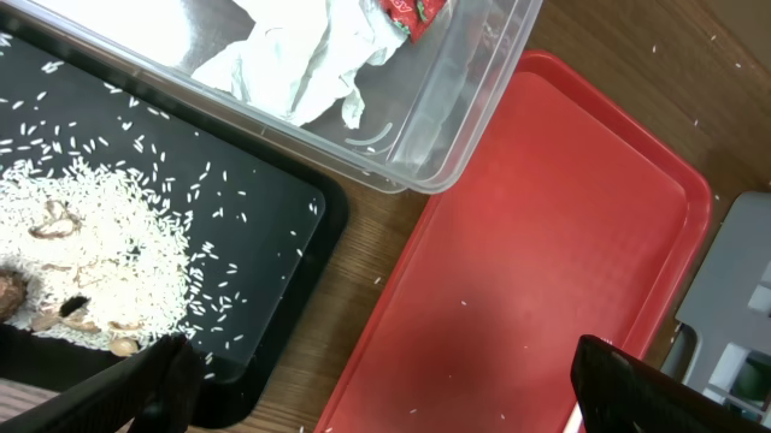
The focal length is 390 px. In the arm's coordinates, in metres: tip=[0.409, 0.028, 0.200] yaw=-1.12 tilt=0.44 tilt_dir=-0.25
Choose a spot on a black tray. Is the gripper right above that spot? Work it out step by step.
Black tray: at (295, 202)
Going straight down, the gripper lands at: (303, 228)
Error right in the picture ≈ -0.006 m
Error up in the picture ≈ 0.021 m
Picture right, in the arm's axes = (cos(yaw), sin(yaw)) = (cos(-1.12), sin(-1.12)) = (0.436, -0.900)
Picture up, in the arm's axes = (-sin(yaw), cos(yaw)) = (0.900, 0.436)
Move = error right × picture right + error up × picture up = -0.006 × (0.436, -0.900) + 0.021 × (0.900, 0.436) = (0.016, 0.015) m
Target = tip + move = (0.409, 0.028) + (0.016, 0.015) = (0.425, 0.043) m
Distance to move = √(0.016² + 0.015²) = 0.022 m
Lined up (within 0.02 m)? 0.022 ≥ 0.02, so no
